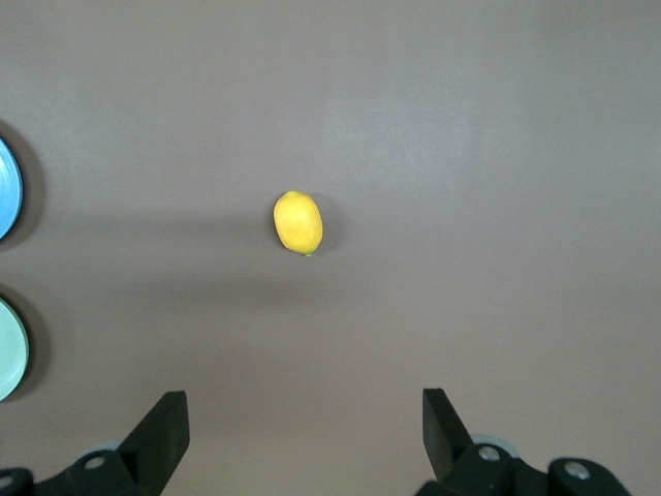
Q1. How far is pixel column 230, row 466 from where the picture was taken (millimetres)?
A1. roughly 638 millimetres

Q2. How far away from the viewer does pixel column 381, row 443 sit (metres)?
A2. roughly 0.633 metres

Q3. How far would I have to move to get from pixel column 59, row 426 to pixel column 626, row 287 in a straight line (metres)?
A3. roughly 0.897 metres

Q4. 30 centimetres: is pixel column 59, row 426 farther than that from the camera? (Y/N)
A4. Y

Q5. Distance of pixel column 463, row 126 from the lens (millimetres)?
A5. roughly 545 millimetres

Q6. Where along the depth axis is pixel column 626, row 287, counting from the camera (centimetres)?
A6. roughly 58.8 centimetres

